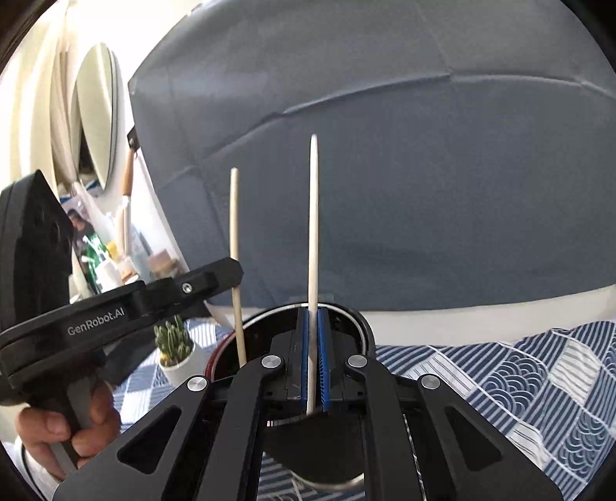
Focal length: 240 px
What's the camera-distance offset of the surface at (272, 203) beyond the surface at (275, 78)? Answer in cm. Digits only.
9.4
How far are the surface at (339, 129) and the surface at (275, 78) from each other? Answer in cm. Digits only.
11.2
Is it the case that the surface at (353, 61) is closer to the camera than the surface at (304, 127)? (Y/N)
Y
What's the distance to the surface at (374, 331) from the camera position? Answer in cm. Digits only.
33.5
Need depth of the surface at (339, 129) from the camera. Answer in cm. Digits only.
25.3
